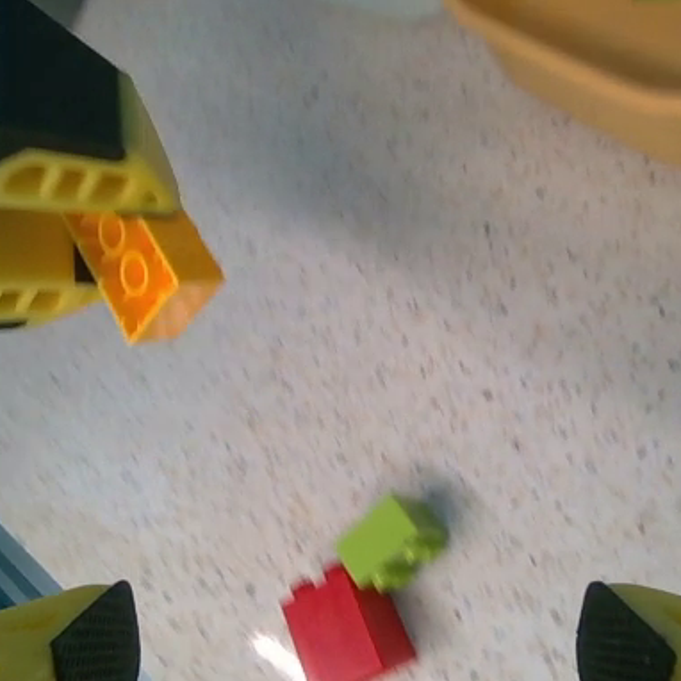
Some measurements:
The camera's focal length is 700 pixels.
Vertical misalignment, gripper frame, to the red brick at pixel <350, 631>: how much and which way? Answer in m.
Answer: 0.131 m down
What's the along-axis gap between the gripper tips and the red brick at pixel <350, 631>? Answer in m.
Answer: ~0.117 m
